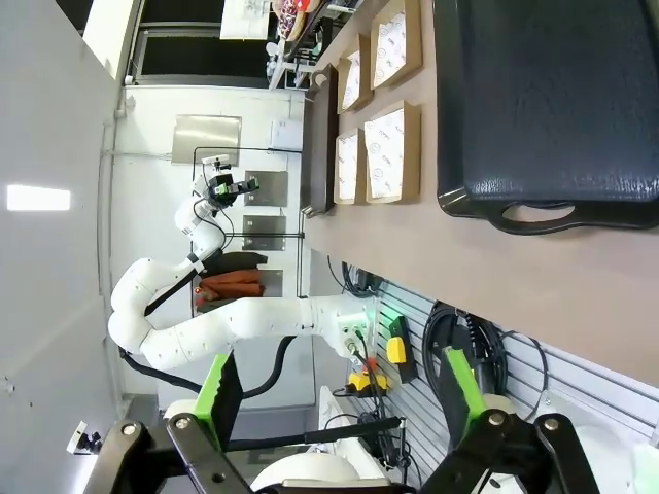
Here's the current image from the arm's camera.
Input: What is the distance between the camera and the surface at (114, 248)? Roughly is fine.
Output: Around 3.8 metres.
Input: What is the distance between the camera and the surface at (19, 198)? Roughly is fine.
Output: Around 1.8 metres.
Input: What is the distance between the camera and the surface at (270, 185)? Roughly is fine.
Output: Around 4.3 metres.
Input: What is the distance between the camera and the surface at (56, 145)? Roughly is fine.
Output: Around 2.3 metres.
